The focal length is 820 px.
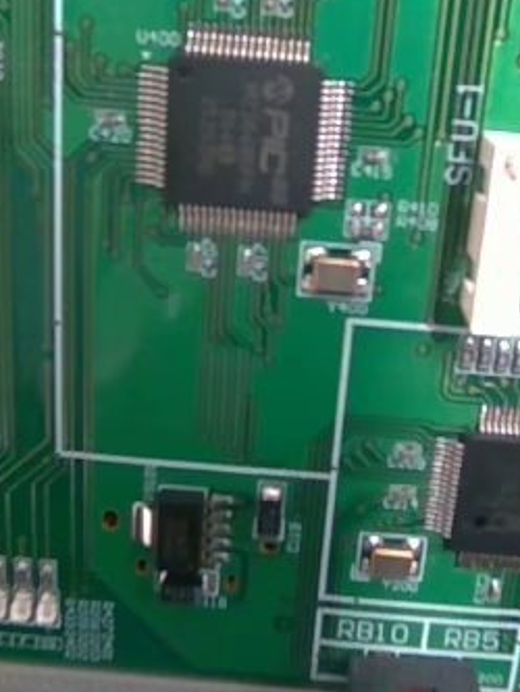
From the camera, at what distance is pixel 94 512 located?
66 millimetres

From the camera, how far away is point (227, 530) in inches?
2.58

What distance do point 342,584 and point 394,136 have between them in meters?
0.035

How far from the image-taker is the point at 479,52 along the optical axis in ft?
0.163

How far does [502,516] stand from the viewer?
0.204ft

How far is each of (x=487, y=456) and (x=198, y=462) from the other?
0.84 inches

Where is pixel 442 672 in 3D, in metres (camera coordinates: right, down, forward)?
(0.014, 0.026, 0.067)

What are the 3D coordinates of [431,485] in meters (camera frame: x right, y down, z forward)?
(0.013, 0.010, 0.062)

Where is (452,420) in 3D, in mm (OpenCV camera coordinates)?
(14, 5, 60)

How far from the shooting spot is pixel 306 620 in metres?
0.068

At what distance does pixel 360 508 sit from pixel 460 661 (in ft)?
0.054

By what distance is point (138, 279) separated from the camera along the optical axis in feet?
0.191

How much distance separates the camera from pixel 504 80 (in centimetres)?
5.0

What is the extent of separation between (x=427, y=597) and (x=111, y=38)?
1.89 inches

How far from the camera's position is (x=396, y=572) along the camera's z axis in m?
0.066

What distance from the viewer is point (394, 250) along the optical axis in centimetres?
5.5
